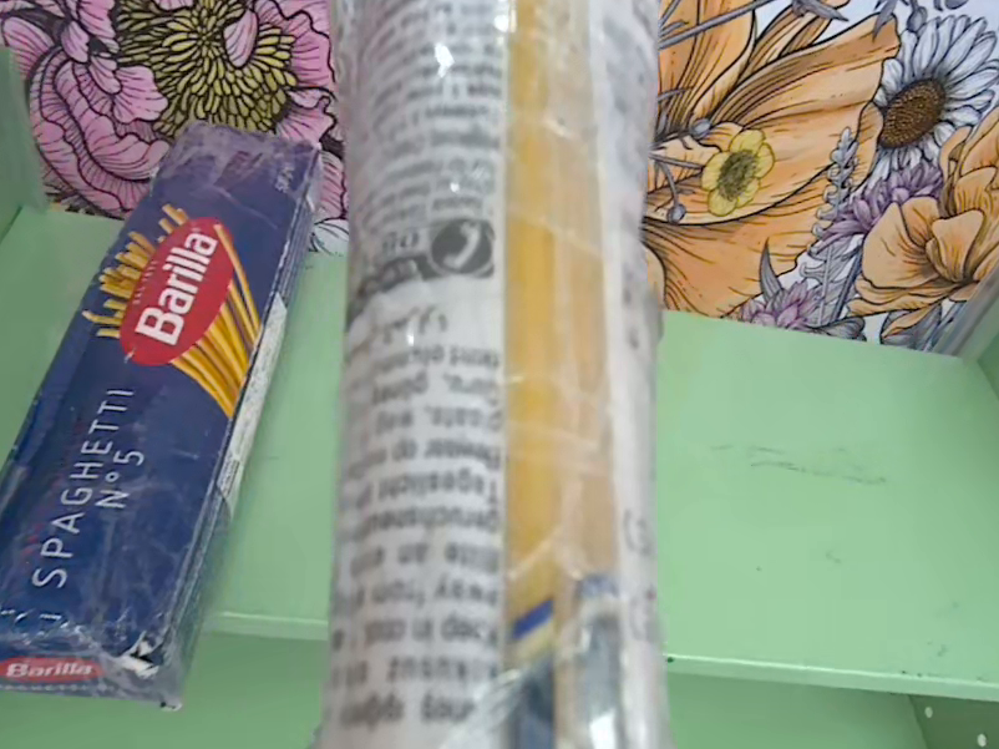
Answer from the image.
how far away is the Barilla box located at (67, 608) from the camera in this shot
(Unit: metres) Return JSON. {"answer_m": 0.228}
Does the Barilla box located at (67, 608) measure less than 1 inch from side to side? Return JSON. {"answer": false}
